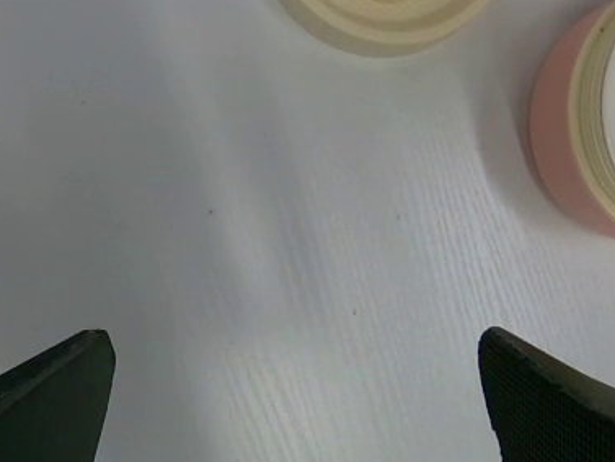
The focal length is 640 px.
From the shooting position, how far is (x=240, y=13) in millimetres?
281

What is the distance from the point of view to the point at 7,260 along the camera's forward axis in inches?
10.31

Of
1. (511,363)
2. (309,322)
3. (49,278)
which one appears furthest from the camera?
(309,322)

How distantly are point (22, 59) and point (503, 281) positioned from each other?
23.6cm

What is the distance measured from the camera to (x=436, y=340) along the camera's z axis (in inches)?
11.73

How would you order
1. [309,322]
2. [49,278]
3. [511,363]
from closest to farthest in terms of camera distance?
1. [511,363]
2. [49,278]
3. [309,322]

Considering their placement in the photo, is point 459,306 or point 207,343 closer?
point 207,343

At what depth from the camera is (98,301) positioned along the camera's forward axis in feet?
0.881

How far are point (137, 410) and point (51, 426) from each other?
0.167 m

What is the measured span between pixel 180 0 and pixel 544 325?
225mm

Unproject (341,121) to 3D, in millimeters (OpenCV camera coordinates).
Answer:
(15, -49, 289)

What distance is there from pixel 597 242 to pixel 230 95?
0.190 metres

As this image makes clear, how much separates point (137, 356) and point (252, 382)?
0.169ft

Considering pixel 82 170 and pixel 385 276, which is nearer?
pixel 82 170

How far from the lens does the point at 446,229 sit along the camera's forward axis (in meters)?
0.299

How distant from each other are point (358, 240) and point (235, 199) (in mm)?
58

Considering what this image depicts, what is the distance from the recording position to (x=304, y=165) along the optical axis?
11.26 inches

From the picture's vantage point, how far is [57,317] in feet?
0.871

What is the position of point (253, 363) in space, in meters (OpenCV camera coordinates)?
(-0.024, 0.059, 0.281)

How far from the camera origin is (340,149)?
0.289 metres

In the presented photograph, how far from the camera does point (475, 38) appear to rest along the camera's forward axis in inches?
11.89

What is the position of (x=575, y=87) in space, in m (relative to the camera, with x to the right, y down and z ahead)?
(0.110, -0.059, 0.269)
